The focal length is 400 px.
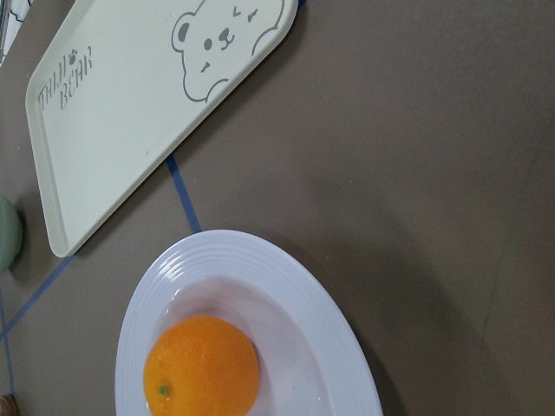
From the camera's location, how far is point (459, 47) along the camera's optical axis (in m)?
0.21

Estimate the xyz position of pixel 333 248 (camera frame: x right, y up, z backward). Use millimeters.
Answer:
(34, -26, -244)

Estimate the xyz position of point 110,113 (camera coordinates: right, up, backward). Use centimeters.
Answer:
(-17.3, 9.6, -41.4)

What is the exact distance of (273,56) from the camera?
11.26 inches

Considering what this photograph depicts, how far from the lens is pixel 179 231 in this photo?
334mm

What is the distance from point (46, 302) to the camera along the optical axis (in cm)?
47.0

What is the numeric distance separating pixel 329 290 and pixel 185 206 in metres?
0.15

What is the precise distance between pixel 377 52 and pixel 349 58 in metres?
0.02

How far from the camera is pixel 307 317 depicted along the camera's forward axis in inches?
8.80

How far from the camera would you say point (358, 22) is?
0.810 ft

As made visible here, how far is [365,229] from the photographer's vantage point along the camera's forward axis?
23.3 centimetres

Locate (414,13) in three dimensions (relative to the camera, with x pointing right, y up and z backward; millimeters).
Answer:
(77, 109, -226)

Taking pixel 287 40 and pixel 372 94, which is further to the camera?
pixel 287 40

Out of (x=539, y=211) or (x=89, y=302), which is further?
(x=89, y=302)

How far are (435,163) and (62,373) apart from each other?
17.38 inches

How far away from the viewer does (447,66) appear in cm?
21.2

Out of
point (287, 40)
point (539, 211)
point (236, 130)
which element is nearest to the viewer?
point (539, 211)

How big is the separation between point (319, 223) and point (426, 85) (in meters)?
0.10

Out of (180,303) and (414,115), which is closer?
(414,115)

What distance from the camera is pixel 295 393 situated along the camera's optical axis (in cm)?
23.8

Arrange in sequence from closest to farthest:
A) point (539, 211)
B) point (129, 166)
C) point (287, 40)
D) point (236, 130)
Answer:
1. point (539, 211)
2. point (287, 40)
3. point (236, 130)
4. point (129, 166)

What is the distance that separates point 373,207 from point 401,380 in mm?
94

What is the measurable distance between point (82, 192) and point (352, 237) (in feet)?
1.07
